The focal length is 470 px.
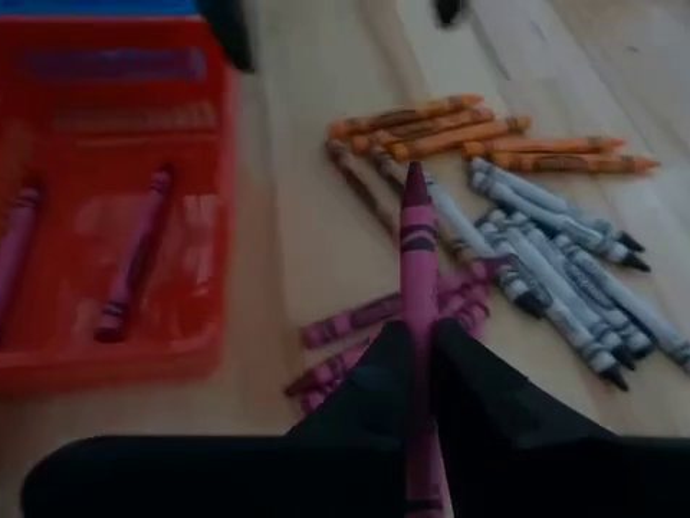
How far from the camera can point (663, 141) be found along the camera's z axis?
0.25m

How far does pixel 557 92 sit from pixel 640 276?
0.419ft

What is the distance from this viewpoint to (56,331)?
181mm

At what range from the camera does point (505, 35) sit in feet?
0.99

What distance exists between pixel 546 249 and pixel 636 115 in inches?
5.07

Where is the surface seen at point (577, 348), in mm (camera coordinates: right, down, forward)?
(93, 36, 180)

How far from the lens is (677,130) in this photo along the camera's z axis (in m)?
0.26

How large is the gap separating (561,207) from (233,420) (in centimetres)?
16.9

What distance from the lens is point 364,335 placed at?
0.601ft

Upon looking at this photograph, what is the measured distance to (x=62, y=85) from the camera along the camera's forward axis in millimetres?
216

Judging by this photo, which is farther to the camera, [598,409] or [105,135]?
[105,135]

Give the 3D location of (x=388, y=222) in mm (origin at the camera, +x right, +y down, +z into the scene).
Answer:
(20, -17, 214)

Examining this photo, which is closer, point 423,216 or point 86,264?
point 423,216

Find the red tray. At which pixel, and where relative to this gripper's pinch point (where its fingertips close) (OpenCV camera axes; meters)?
(68, 87), offset (-0.141, -0.096, 0.108)

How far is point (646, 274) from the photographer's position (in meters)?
0.20

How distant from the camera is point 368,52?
0.28 metres

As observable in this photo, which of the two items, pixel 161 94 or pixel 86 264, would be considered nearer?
pixel 86 264

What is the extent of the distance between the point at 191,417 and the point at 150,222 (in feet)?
0.28
